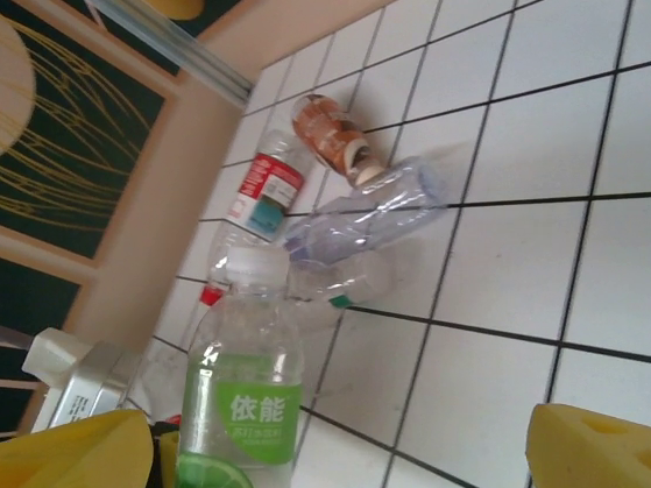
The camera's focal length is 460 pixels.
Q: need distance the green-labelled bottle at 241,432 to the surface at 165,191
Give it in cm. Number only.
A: 67.0
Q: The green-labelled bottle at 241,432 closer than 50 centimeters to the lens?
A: Yes.
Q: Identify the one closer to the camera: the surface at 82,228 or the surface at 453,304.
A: surface at 453,304
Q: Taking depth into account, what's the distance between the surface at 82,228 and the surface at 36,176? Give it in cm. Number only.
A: 9.8
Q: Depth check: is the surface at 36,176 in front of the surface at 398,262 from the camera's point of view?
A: No.
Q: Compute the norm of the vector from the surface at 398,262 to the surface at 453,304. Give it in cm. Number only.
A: 7.3
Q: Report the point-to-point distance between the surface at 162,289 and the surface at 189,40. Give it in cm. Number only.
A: 43.6
